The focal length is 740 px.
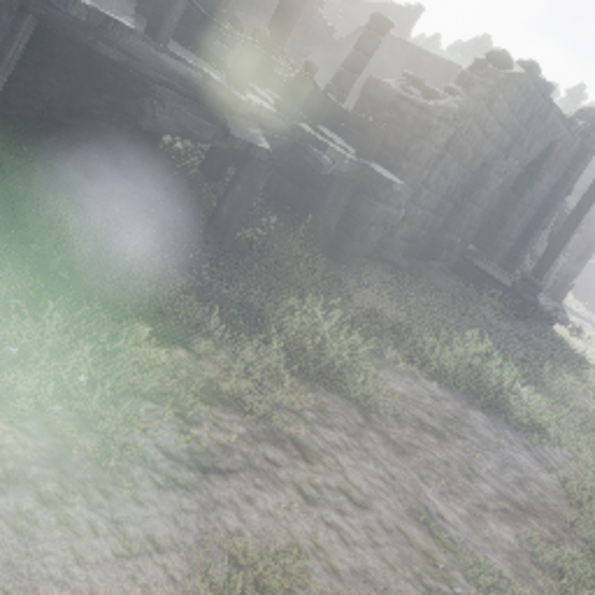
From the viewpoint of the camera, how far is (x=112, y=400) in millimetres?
4816

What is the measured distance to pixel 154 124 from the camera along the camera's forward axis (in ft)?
23.8

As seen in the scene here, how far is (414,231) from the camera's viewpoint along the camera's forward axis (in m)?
16.9

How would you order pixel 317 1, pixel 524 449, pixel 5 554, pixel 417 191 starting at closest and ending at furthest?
pixel 5 554 < pixel 524 449 < pixel 417 191 < pixel 317 1

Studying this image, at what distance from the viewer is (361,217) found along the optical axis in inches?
523

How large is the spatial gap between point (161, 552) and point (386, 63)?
142ft

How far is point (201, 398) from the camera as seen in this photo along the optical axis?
562 centimetres

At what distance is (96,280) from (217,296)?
186 cm

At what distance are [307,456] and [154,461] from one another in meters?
1.54

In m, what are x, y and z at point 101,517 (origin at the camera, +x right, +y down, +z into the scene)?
(-1.00, 1.05, 3.90)

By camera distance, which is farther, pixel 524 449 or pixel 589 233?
pixel 589 233

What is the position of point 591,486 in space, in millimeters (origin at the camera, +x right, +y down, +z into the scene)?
(3072, 1885, 9148)

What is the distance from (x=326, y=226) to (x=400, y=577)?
701cm

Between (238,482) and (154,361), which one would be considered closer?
(238,482)

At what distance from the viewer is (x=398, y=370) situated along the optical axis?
9.29 metres

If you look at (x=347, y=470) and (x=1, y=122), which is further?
(x=1, y=122)

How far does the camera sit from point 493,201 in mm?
21079

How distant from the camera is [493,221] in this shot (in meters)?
23.4

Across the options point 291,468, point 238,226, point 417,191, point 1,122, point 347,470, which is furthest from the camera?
point 417,191

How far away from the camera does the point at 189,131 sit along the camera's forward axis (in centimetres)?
774

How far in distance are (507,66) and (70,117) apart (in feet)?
33.7

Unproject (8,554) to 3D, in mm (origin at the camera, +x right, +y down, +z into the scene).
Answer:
(-1238, 1048, 3298)

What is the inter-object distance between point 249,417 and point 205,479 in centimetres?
95
